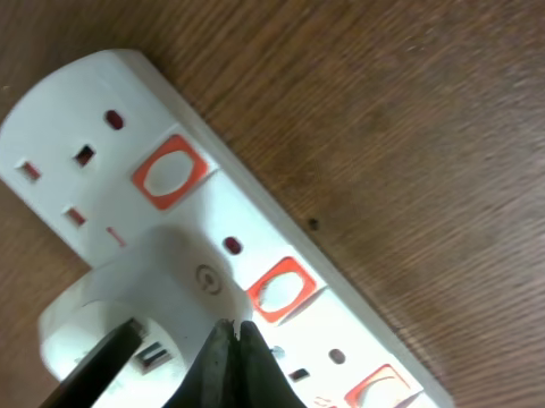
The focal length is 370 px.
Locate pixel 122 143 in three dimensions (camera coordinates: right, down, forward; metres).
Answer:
(-0.048, -0.020, 0.114)

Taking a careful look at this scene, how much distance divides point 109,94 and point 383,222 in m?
0.104

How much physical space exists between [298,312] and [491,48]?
3.98 inches

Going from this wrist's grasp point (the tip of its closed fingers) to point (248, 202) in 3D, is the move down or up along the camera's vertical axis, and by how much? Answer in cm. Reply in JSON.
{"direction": "up", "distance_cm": 3.5}

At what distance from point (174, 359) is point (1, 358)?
0.634 ft

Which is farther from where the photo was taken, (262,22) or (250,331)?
(262,22)

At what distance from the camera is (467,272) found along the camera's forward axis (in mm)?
140

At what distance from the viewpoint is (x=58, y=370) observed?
0.111m

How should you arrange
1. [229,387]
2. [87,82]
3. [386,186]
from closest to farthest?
[229,387] < [87,82] < [386,186]

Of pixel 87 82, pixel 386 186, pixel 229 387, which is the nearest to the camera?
pixel 229 387

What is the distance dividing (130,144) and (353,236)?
3.41 inches

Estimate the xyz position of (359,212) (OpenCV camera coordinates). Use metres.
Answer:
(0.031, 0.003, 0.138)

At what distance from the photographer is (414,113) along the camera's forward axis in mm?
123

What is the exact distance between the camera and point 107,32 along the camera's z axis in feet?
0.419

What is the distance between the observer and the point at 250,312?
123 millimetres

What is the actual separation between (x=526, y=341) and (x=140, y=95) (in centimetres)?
16.4

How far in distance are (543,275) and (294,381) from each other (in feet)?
0.312

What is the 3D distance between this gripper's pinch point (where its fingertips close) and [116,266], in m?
0.040

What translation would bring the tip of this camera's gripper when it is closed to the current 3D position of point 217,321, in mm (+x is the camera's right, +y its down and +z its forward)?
(-6, -3, 4)

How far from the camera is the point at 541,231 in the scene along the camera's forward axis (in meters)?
0.130

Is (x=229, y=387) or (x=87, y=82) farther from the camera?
(x=87, y=82)

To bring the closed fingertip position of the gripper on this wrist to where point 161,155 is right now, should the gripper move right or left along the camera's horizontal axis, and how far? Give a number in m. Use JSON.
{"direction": "left", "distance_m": 0.027}

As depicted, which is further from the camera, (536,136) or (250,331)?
(536,136)

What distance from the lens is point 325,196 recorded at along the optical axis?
0.138m

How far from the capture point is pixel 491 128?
121 mm

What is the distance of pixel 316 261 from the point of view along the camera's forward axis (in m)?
0.133

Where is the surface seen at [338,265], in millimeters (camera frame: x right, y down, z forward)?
(26, 24, 147)
